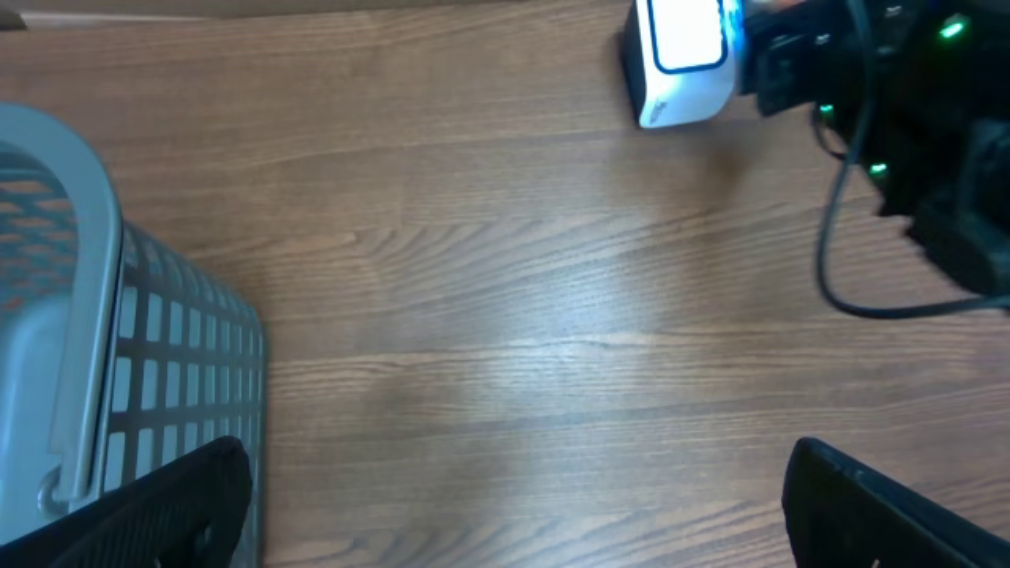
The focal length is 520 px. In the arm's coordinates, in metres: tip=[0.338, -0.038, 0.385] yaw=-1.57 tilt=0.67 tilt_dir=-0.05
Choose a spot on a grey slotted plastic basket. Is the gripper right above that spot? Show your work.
Grey slotted plastic basket: pixel (134, 346)
Going straight down, the gripper lands at: (485, 411)
Error right in the picture ~ -0.181 m
Error up in the picture ~ 0.035 m
Picture right, in the arm's axes = (cos(yaw), sin(yaw)) = (cos(-1.57), sin(-1.57)) = (0.001, -1.000)
Picture up, in the arm's axes = (-sin(yaw), cos(yaw)) = (1.000, 0.001)
Move = error right * picture right + error up * picture up = -0.181 * (0.001, -1.000) + 0.035 * (1.000, 0.001) = (0.035, 0.181) m
New position = tip + move = (0.338, -0.038) + (0.035, 0.181) = (0.373, 0.143) m
Length of the move = sqrt(0.035**2 + 0.181**2) = 0.184 m
Lined up (within 0.02 m)? 0.184 >= 0.02, so no
